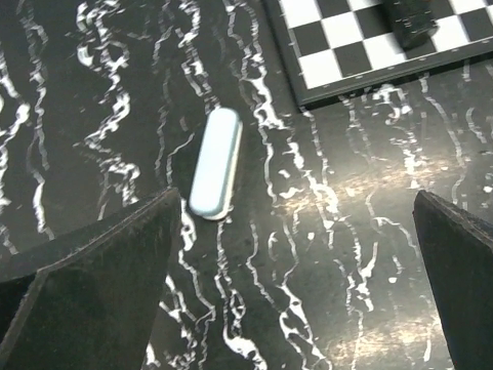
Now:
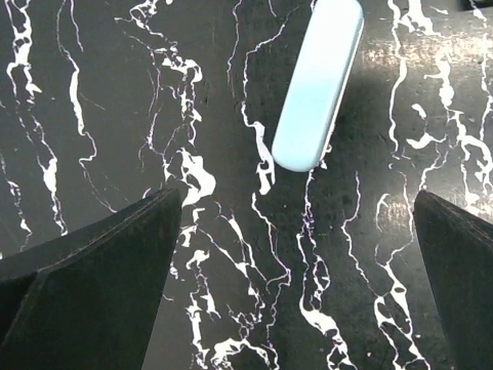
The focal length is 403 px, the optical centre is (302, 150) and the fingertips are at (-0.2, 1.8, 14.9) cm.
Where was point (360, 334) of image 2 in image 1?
[274, 350]
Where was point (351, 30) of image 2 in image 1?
[232, 122]
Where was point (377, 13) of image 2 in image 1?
[248, 121]
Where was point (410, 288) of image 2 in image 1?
[304, 300]
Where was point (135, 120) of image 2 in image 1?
[87, 212]
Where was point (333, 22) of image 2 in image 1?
[220, 121]
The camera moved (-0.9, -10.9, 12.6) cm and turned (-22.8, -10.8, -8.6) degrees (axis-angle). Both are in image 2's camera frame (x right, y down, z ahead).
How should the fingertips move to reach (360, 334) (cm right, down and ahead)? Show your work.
Same point in image 1: (274, 350)
Lens distortion: small
Without the rotation = (274, 350) rotated by (22.8, 10.8, 8.6) degrees = (335, 175)
Shift in y = 175 − 334 = -159 px
Pixels from centre = 175 − 150 = 25 px
Depth = (focal length × move down − pixels from centre × move ahead) ÷ shift = (403 × (-10.9) − 25 × 12.6) ÷ (-159) = (-4392.7 − 315) ÷ (-159) = -4707.7 ÷ (-159) = 29.6 cm
Right of the camera = (x − centre x) × depth ÷ focal length = (360 − 302) × 29.6 ÷ 403 = 4.3 cm
Down from the camera = (y − centre y) × depth ÷ focal length = (334 − 150) × 29.6 ÷ 403 = 13.5 cm
Offset = (right, down, depth) − fingertips = (4.3, 13.5, 29.6) − (-0.2, 1.8, 14.9) = (4.5, 11.7, 14.7) cm
Is that point where the fingertips would close? no
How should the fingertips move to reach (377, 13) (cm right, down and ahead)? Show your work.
Same point in image 1: (248, 121)
Lens distortion: small
Without the rotation = (248, 121) rotated by (22.8, 10.8, 8.6) degrees = (342, -57)
Shift in y = -57 − 13 = -70 px
Pixels from centre = -57 − 150 = -207 px
Depth = (focal length × move down − pixels from centre × move ahead) ÷ shift = (403 × (-10.9) − (-207) × 12.6) ÷ (-70) = (-4392.7 − (-2608.2)) ÷ (-70) = -1784.5 ÷ (-70) = 25.5 cm
Right of the camera = (x − centre x) × depth ÷ focal length = (377 − 302) × 25.5 ÷ 403 = 4.7 cm
Down from the camera = (y − centre y) × depth ÷ focal length = (13 − 150) × 25.5 ÷ 403 = -8.7 cm
Offset = (right, down, depth) − fingertips = (4.7, -8.7, 25.5) − (-0.2, 1.8, 14.9) = (4.9, -10.5, 10.6) cm
Is that point where the fingertips would close? no
